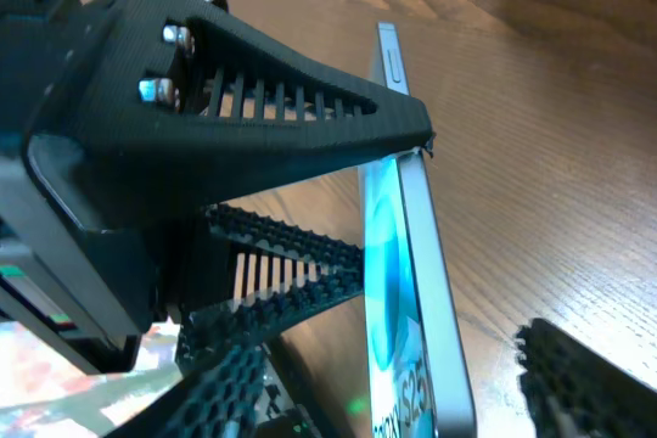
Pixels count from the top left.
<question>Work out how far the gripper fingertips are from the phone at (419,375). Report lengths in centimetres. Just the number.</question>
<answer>2.5</answer>
